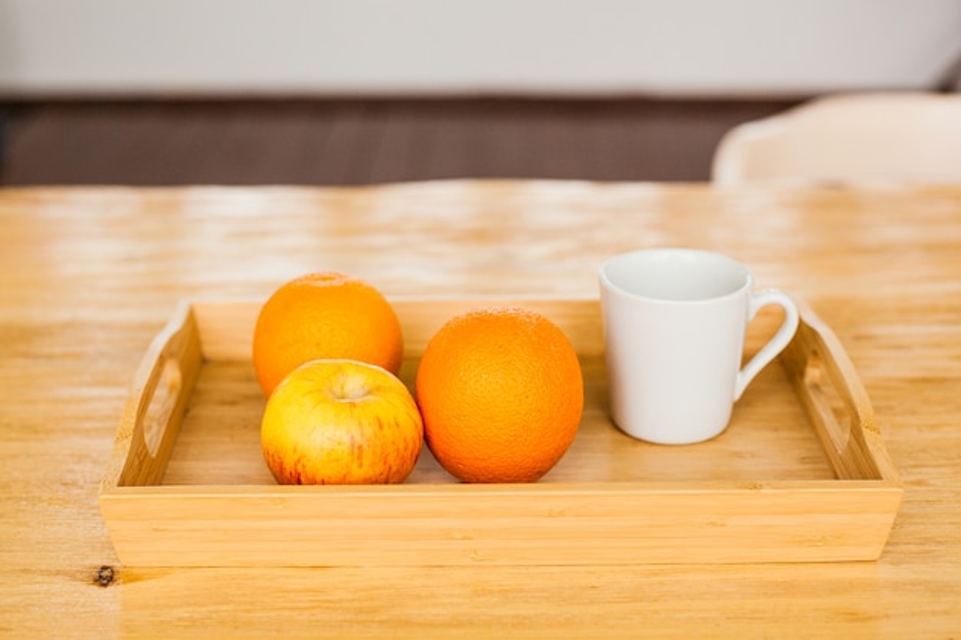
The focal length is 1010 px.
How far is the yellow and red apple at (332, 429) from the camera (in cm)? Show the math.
Edge pixels: (260, 427), (423, 427)
Actual size ≈ 9.6 cm
Size in pixels = 423 - 260 = 163 px
Distance = focal length * actual size / size in pixels = 1010 * 9.6 / 163 = 59.5 cm
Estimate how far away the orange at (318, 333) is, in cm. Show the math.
Edge pixels: (253, 334), (402, 334)
Actual size ≈ 10.3 cm
Size in pixels = 402 - 253 = 149 px
Distance = focal length * actual size / size in pixels = 1010 * 10.3 / 149 = 69.8 cm
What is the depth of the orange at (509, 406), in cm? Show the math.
Edge pixels: (501, 308), (501, 483)
Actual size ≈ 10.7 cm
Size in pixels = 483 - 308 = 175 px
Distance = focal length * actual size / size in pixels = 1010 * 10.7 / 175 = 61.8 cm
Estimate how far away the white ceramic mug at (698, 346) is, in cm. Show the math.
Edge pixels: (602, 323), (799, 323)
Actual size ≈ 13.5 cm
Size in pixels = 799 - 602 = 197 px
Distance = focal length * actual size / size in pixels = 1010 * 13.5 / 197 = 69.2 cm
